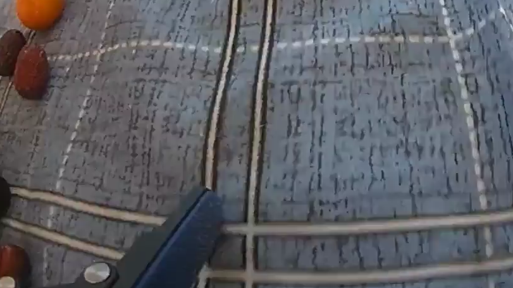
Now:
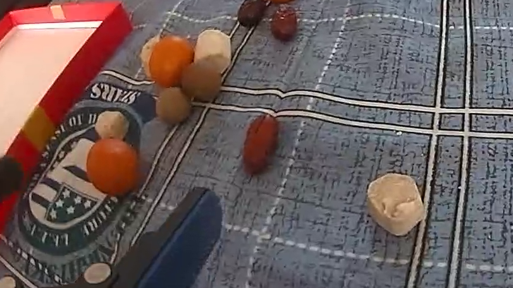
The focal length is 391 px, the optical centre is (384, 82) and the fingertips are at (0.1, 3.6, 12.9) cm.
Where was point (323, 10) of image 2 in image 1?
[81, 38]
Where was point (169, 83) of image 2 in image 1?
out of view
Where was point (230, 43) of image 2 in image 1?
out of view
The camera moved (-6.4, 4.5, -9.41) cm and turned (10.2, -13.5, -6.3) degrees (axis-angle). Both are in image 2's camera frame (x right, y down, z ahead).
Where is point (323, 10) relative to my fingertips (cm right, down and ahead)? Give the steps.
Same point in image 1: (81, 38)
Lens distortion: too large to triangulate
Depth by eye ≈ 27.6 cm
Right of the camera ≈ -4.4 cm
Down from the camera ≈ -5.2 cm
Offset = (right, down, depth) − fingertips = (-4.4, -5.2, 27.6) − (0.1, 3.6, 12.9) = (-4.5, -8.8, 14.7) cm
Would closing now pinch that exact spot? no
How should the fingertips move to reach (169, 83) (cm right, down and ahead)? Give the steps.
Same point in image 1: out of view, so can't triangulate
Depth by eye ≈ 22.1 cm
Right of the camera ≈ -13.6 cm
Down from the camera ≈ 0.0 cm
Offset = (right, down, depth) − fingertips = (-13.6, 0.0, 22.1) − (0.1, 3.6, 12.9) = (-13.7, -3.6, 9.2) cm
Would closing now pinch that exact spot? no
